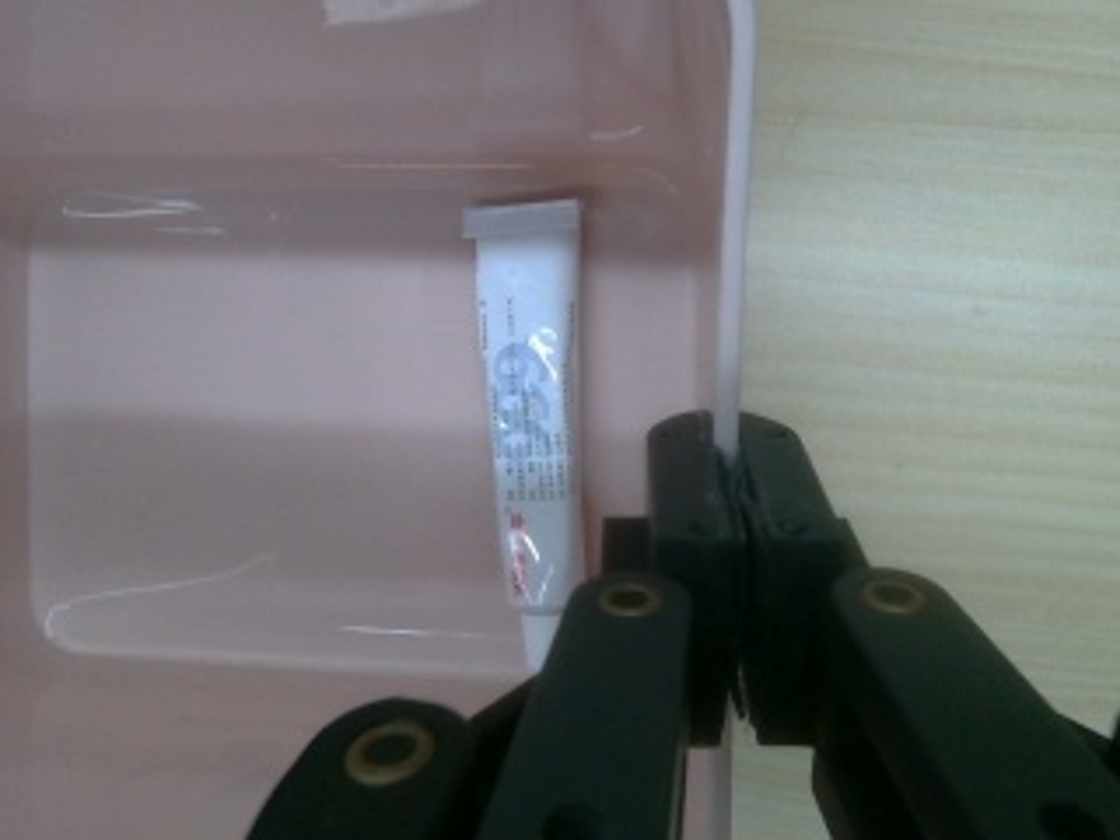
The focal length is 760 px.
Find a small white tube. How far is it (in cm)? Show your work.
Pixel: (526, 435)
Edge pixels: (521, 204), (521, 610)
Apparent span = 610 - 204 = 406 px
Actual span ≈ 11.1 cm
Distance = focal length · actual span / apparent span = 760 · 11.1 / 406 = 20.8 cm
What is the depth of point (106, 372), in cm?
22.3
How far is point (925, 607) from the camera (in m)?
0.070
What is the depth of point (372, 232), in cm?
21.3
